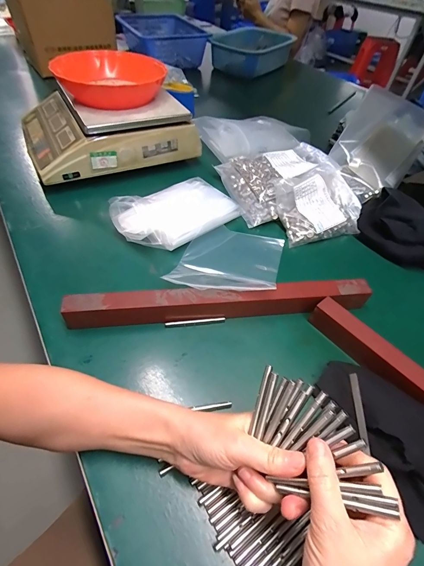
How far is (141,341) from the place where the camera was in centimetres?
36.8

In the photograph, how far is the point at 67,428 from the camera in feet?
0.853

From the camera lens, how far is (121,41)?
4.087ft

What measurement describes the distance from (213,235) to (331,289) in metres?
0.211

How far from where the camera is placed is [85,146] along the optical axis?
0.520 metres

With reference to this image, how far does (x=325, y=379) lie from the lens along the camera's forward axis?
34.1cm

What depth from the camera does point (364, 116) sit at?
1.926ft

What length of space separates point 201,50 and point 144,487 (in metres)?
1.312

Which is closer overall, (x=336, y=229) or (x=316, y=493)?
(x=316, y=493)

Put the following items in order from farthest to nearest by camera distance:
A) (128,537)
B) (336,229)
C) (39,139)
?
1. (39,139)
2. (336,229)
3. (128,537)

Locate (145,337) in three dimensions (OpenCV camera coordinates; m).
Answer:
(-0.085, 0.069, 0.372)

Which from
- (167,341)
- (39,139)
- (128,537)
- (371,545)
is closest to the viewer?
(371,545)

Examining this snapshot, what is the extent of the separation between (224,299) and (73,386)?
0.191m

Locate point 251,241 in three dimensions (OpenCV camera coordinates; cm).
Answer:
(6.8, -7.1, 50.4)

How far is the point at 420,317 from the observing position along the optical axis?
50.5 cm

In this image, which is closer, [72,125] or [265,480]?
[265,480]

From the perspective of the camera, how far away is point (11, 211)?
0.516 m

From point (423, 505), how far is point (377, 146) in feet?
1.861

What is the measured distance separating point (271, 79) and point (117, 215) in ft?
3.691

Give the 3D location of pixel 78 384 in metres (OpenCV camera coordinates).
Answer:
(-0.127, 0.096, 0.279)

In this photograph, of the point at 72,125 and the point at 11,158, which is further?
the point at 11,158

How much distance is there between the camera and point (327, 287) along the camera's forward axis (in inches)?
15.57

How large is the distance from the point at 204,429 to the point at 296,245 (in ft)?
1.176
